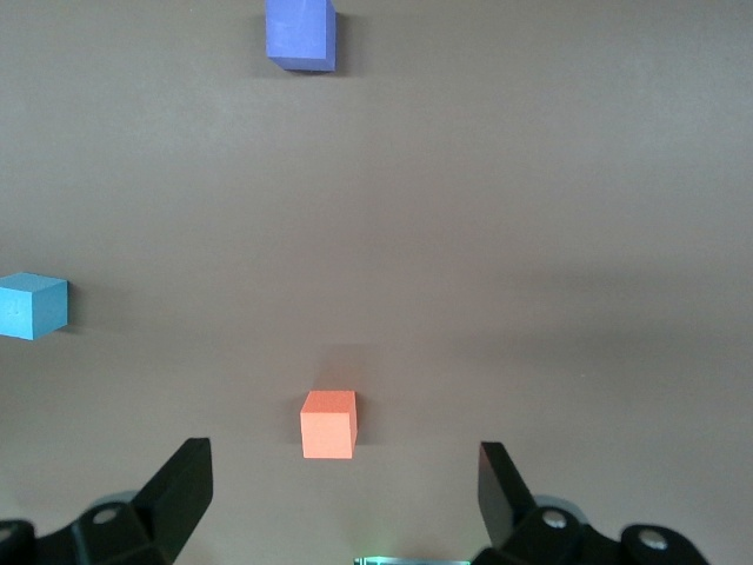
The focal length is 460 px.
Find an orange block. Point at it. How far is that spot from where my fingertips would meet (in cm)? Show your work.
Where the fingertips would meet: at (349, 450), depth ≈ 16.4 cm
Orange block: at (327, 412), depth ≈ 55.6 cm
Ahead = object depth − fingertip depth = 55.6 − 16.4 = 39.2 cm
Right of the fingertips ≈ -5.3 cm
Down from the fingertips ≈ 9.7 cm
Straight-line distance = √(ahead² + right² + down²) = √(39.2² + (-5.3)² + 9.7²) = 40.7 cm
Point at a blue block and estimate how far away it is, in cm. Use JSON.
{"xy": [32, 299], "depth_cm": 52.9}
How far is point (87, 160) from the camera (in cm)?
54.2
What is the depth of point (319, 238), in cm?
55.2
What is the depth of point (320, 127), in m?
0.519
